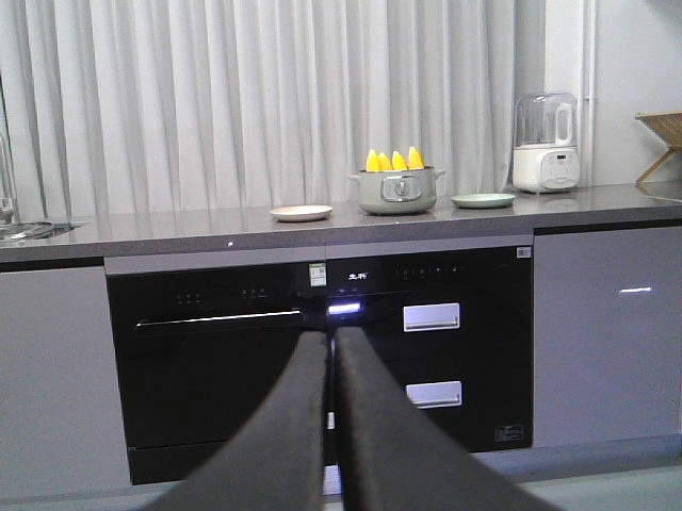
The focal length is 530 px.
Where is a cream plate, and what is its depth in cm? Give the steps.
Location: (301, 211)
Opposite edges: (270, 213), (330, 213)
Size in pixels = 330 - 270 = 60 px
True size: about 18.3 cm
Distance = focal length * true size / size in pixels = 530 * 18.3 / 60 = 161.7 cm
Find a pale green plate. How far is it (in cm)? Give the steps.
Location: (482, 199)
Opposite edges: (452, 201), (513, 201)
Size in pixels = 513 - 452 = 61 px
True size: about 17.9 cm
Distance = focal length * true size / size in pixels = 530 * 17.9 / 61 = 155.5 cm
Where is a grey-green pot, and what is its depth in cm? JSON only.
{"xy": [399, 191], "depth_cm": 152.8}
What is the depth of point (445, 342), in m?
1.525
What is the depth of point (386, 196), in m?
1.541
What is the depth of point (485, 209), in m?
1.618
